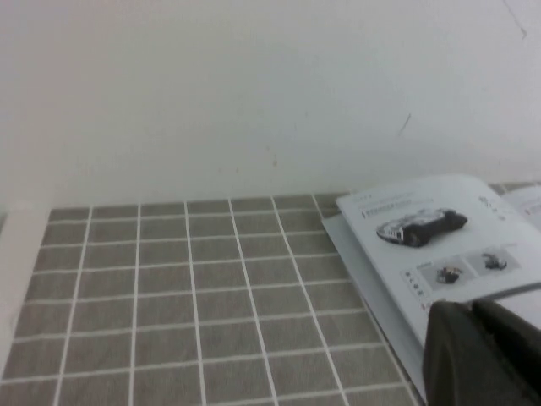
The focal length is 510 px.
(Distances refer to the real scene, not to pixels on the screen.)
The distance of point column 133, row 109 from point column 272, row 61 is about 14 centimetres.
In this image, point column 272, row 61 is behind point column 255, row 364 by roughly 10 centimetres.
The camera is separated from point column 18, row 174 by 51 centimetres.
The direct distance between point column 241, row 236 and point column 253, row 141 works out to 10 centimetres.
